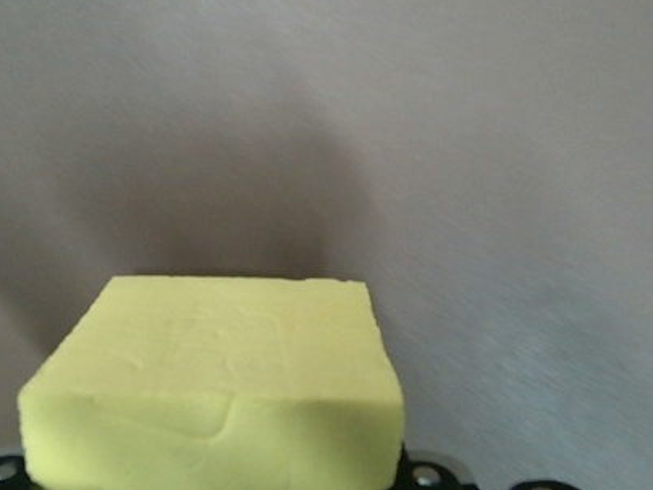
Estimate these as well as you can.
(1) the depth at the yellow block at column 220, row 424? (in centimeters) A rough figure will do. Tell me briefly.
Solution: It's about 10 cm away.
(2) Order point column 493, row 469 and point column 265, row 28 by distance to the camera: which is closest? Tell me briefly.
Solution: Closer: point column 265, row 28
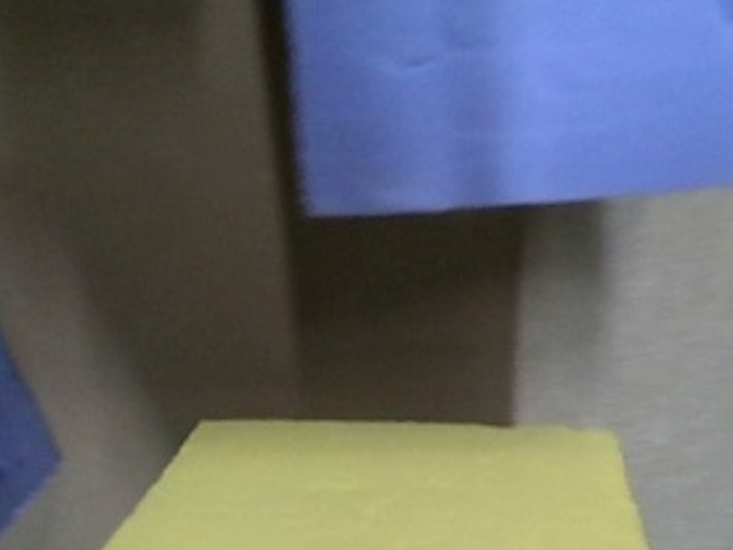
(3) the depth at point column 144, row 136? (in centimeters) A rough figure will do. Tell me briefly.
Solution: It's about 19 cm away.
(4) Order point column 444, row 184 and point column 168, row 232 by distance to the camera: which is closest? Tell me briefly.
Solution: Closer: point column 444, row 184
